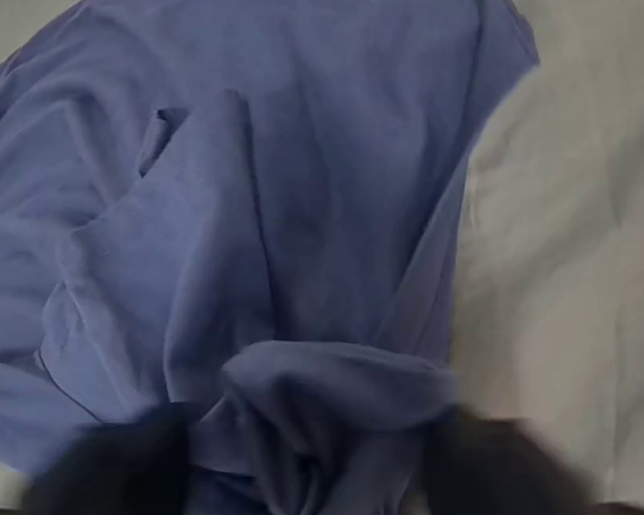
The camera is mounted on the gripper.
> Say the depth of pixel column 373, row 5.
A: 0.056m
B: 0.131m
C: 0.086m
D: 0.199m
D
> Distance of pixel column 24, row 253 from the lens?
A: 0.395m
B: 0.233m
B
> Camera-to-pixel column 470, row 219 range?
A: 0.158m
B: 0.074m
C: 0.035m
A
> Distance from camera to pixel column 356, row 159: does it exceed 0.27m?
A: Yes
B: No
B
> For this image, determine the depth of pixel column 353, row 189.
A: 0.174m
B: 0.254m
A
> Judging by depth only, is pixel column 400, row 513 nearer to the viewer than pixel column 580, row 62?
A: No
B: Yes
B
